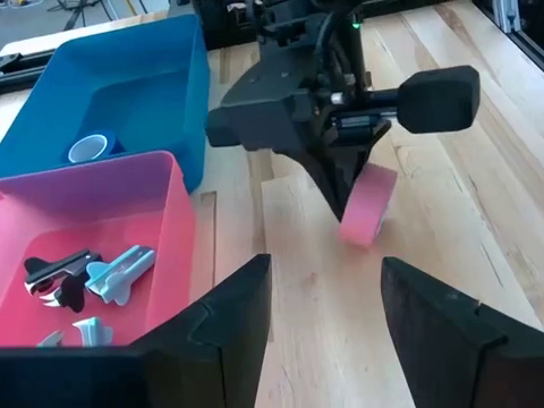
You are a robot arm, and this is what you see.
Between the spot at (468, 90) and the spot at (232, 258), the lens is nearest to the spot at (468, 90).
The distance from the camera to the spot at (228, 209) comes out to 34 centimetres.
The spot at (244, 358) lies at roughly 7 centimetres from the camera.
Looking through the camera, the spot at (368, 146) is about 23 centimetres away.
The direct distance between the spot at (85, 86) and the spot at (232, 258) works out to 36 centimetres.
